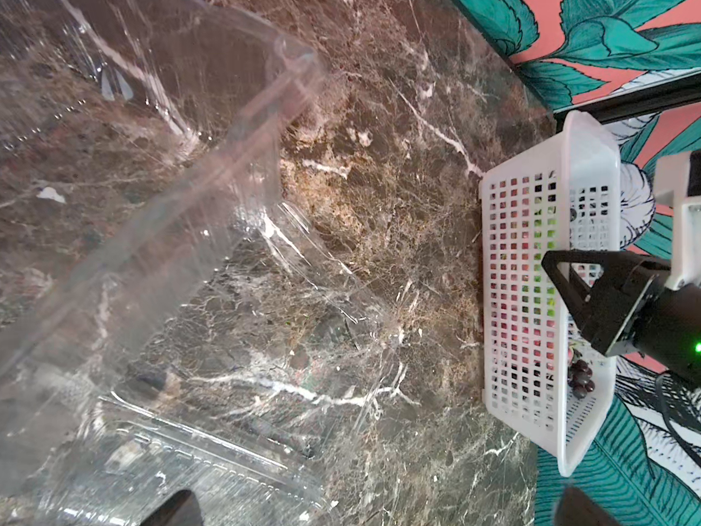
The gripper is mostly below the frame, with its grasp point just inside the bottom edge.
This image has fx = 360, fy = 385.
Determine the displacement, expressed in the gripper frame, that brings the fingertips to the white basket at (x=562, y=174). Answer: 17.5 centimeters right, 3.4 centimeters up, 29.0 centimeters forward
